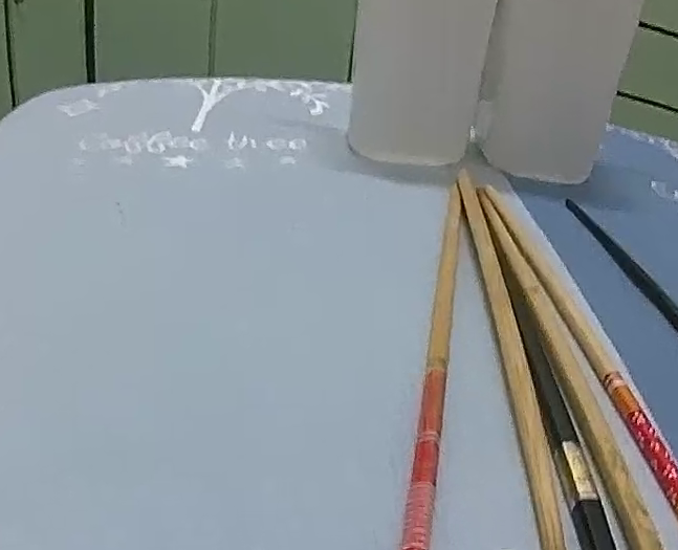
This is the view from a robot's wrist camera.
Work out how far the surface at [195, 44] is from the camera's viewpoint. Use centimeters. 201.5 cm.
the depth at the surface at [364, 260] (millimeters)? 251 mm.
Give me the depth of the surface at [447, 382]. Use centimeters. 19.1 cm.
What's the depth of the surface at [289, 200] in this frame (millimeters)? 293 mm.
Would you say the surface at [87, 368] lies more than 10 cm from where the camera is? Yes.
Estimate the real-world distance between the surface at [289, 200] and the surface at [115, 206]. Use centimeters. 7.9 cm.
